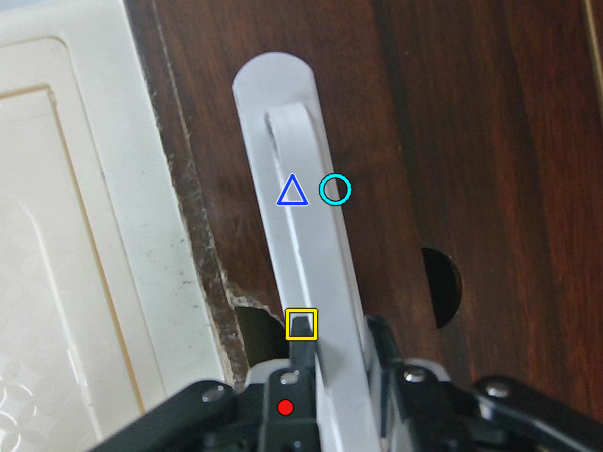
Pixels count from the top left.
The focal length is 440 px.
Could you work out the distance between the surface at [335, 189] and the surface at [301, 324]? 2.4 inches
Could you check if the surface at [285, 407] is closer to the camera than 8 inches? yes
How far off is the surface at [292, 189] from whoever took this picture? 5.6 inches
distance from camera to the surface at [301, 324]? 5.6 inches
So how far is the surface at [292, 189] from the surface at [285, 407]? 2.8 inches
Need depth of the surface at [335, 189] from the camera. 7.1 inches
